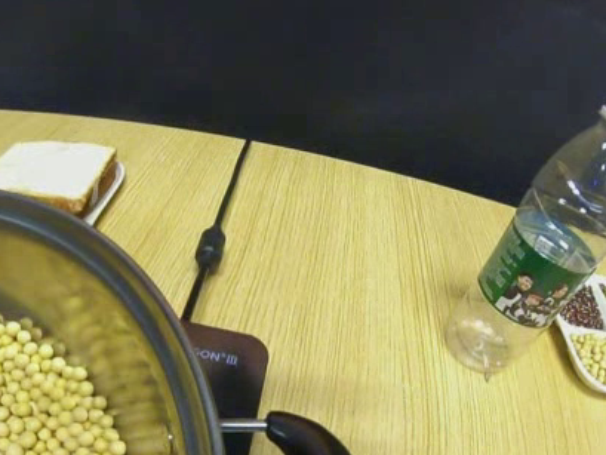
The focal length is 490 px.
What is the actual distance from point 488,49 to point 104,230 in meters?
0.438

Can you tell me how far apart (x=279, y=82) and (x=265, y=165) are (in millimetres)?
118

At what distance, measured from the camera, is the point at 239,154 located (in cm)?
48.5

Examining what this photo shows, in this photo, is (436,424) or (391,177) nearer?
(436,424)

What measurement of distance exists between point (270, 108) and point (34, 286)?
16.26 inches

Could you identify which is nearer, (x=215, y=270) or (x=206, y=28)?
(x=215, y=270)

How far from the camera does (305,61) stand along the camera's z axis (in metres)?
0.492

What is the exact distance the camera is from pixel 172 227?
0.351 m

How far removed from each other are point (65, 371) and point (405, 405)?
0.192 metres

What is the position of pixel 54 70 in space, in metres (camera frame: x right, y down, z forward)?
(-0.287, -0.229, 0.491)

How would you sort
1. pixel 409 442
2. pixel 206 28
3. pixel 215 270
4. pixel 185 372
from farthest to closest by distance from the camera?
pixel 206 28 > pixel 215 270 > pixel 409 442 > pixel 185 372

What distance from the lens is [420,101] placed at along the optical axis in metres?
0.517

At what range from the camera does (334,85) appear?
51.0cm

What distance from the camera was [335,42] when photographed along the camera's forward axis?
0.475m

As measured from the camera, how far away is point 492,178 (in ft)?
1.884

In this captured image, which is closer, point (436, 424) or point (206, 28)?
point (436, 424)

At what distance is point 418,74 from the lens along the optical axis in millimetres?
495

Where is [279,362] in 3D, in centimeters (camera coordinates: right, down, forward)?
(-1.3, 8.9, 26.6)

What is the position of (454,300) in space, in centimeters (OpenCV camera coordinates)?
(12.0, 6.1, 35.8)

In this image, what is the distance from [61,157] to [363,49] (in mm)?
329

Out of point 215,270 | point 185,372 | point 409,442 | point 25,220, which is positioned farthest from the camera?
point 215,270

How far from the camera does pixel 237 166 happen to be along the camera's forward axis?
0.465 meters

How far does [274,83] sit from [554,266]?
1.246 feet
